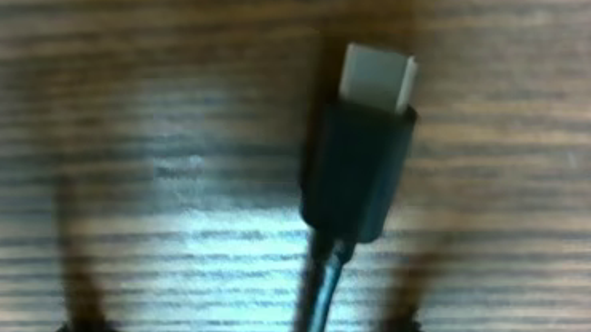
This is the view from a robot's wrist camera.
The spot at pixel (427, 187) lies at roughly 0.08 m from the camera.
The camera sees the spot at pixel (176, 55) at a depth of 0.07 m.
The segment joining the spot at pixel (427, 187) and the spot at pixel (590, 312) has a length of 0.04 m.
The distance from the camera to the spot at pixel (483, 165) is 0.08 m.
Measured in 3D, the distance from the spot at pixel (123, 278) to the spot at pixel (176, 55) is 0.04 m.
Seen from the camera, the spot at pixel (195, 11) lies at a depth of 0.06 m.
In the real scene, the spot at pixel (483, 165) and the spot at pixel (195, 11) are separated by 0.05 m, point to point.
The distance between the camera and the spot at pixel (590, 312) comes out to 0.10 m.
